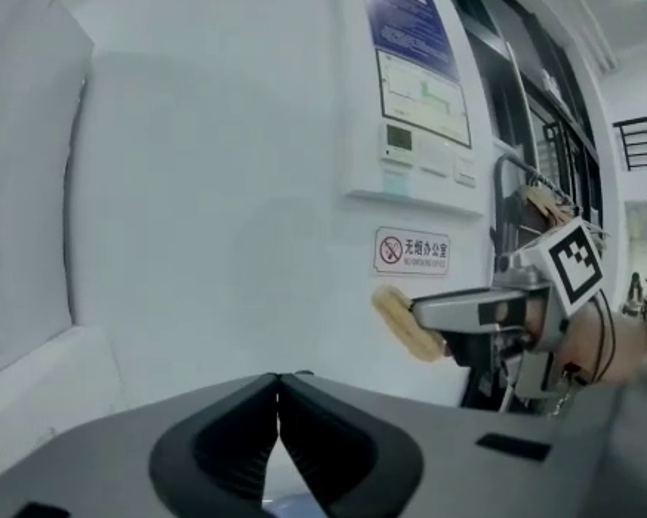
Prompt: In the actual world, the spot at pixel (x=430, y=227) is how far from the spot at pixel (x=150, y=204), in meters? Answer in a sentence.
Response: A string stretched from the spot at pixel (x=430, y=227) to the spot at pixel (x=150, y=204) would measure 0.656m.

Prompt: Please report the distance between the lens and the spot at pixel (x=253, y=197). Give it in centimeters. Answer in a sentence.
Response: The spot at pixel (x=253, y=197) has a depth from the camera of 42.1cm.

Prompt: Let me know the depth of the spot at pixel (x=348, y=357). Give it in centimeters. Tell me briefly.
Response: The depth of the spot at pixel (x=348, y=357) is 52.6cm.

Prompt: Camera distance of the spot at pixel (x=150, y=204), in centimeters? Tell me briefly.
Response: The spot at pixel (x=150, y=204) sits 34.4cm from the camera.

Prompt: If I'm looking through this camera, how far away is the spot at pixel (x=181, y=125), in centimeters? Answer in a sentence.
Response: Looking through the camera, the spot at pixel (x=181, y=125) is about 35.3cm away.

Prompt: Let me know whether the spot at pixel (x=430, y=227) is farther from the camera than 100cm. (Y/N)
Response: N.

